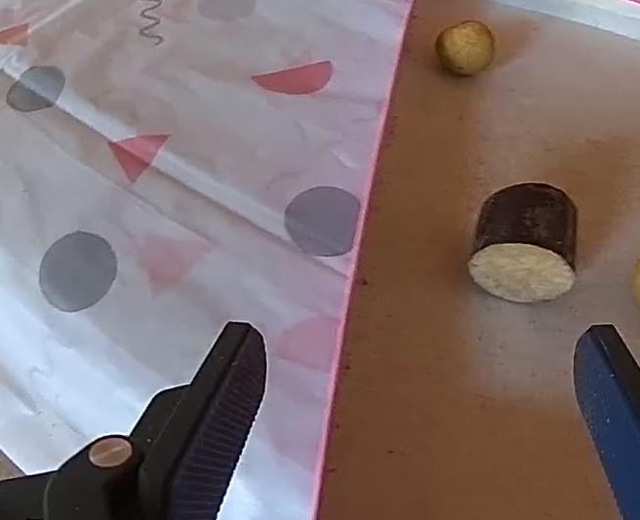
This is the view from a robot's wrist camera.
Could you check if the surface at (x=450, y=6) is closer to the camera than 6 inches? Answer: no
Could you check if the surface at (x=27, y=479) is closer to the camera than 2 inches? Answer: no
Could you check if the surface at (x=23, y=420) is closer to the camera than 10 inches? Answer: yes
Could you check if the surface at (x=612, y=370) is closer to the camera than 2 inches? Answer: no
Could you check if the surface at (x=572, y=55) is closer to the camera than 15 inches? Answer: yes
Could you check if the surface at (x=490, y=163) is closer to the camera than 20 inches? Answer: yes
